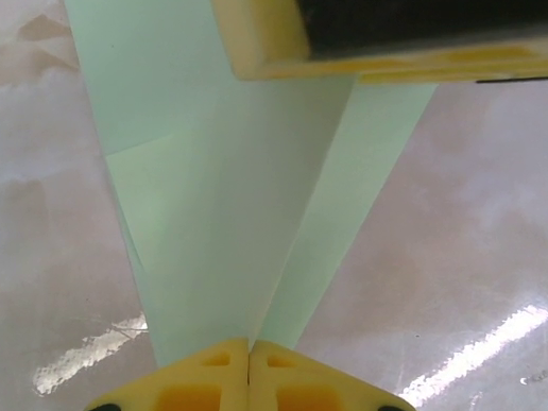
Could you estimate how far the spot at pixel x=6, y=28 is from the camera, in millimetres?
114 millimetres
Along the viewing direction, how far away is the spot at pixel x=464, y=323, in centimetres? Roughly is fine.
11 centimetres
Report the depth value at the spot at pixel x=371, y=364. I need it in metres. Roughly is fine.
0.11 metres
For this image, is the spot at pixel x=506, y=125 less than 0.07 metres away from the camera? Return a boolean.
false
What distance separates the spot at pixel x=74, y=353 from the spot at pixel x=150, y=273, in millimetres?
28 millimetres
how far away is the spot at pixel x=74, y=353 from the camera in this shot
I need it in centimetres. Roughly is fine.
10 centimetres
